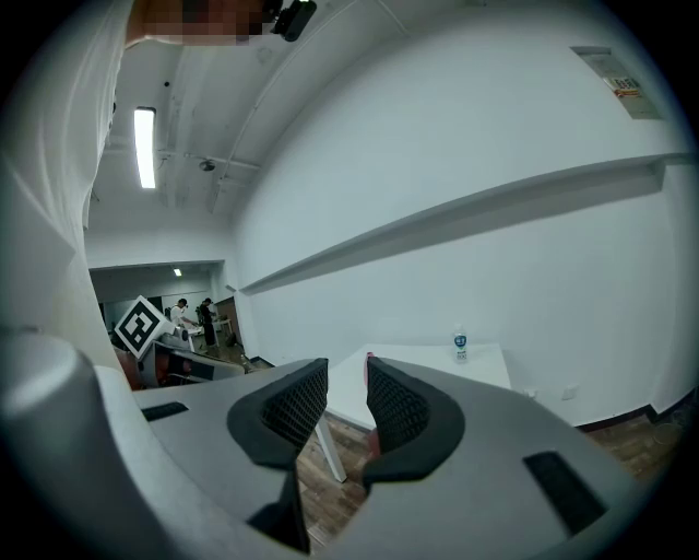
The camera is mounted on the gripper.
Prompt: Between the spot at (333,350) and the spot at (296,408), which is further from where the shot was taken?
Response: spot at (333,350)

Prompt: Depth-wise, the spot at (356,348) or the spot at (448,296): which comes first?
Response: spot at (448,296)

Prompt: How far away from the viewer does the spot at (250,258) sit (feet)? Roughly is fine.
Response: 8

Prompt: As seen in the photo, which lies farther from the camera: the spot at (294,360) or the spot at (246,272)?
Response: spot at (246,272)

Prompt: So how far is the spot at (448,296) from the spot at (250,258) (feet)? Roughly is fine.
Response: 9

